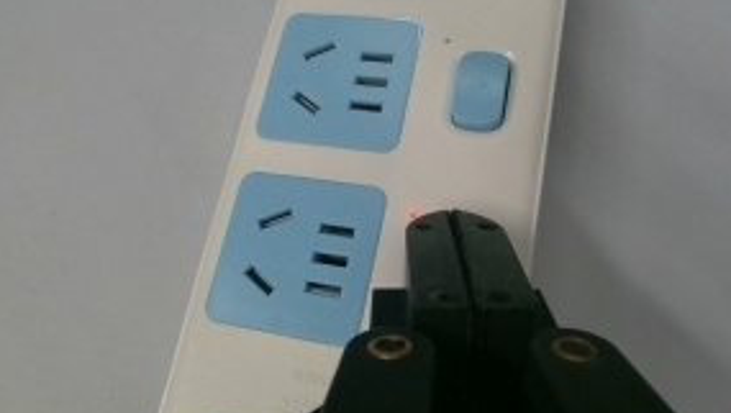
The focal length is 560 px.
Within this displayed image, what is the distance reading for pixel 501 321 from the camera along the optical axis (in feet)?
0.210

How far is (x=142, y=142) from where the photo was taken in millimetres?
175

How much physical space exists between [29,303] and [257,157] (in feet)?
0.302

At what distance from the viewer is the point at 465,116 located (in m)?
0.119

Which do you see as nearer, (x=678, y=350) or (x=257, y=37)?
(x=678, y=350)

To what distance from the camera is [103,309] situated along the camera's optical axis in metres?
0.160

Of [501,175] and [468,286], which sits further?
[501,175]

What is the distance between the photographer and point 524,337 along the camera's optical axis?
2.53 inches

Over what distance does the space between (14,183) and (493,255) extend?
0.170 metres

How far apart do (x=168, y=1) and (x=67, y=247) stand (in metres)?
0.087

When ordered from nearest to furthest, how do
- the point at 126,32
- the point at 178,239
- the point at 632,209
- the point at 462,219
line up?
the point at 462,219
the point at 632,209
the point at 178,239
the point at 126,32

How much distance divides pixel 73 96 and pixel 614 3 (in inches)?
6.72

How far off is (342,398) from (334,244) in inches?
2.45

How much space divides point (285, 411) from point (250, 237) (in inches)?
1.47

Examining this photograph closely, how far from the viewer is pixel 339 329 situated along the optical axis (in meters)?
0.111

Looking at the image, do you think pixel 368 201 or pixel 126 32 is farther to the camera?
pixel 126 32

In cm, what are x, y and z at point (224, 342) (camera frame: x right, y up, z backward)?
(-2.9, -2.8, -11.7)

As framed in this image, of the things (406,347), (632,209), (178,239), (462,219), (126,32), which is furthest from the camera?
(126,32)

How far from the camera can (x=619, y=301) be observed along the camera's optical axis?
12.7 cm

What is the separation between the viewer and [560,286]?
0.432 feet

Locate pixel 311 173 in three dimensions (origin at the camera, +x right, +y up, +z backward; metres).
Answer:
(-0.012, 0.007, -0.124)

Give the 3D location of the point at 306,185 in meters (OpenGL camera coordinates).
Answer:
(-0.013, 0.004, -0.123)

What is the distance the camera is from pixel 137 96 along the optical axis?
0.182 metres
